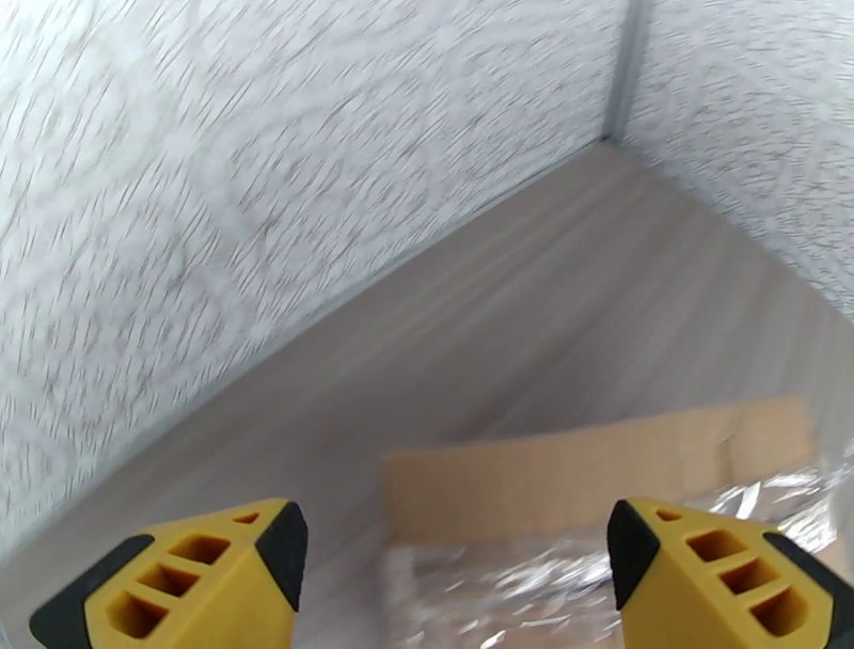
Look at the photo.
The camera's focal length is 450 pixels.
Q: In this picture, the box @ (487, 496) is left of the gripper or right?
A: Right.
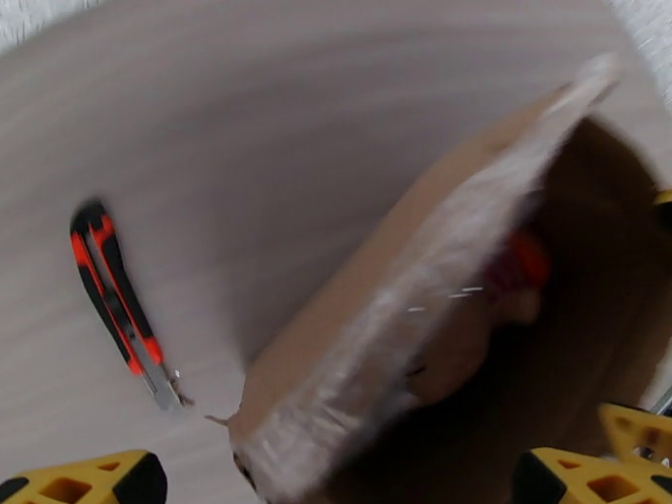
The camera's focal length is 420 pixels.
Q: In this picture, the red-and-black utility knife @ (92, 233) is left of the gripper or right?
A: Left.
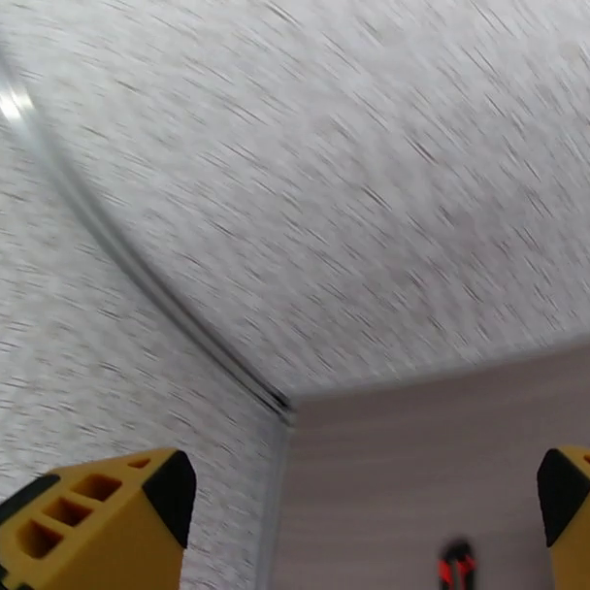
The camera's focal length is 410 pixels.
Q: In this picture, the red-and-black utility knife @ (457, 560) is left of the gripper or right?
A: Right.
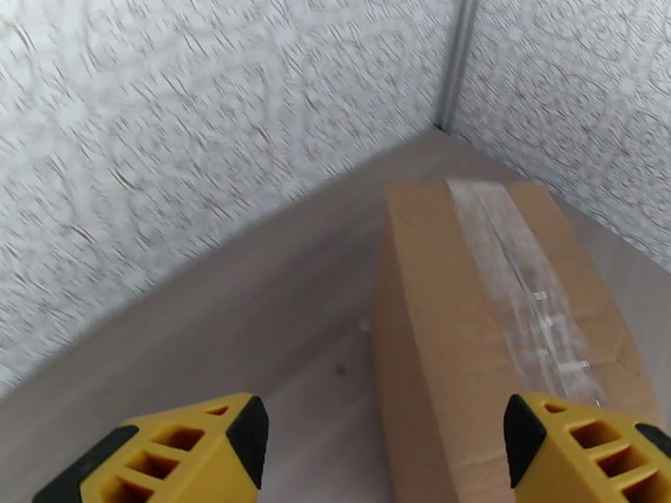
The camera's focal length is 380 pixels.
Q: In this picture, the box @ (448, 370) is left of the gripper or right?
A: Right.
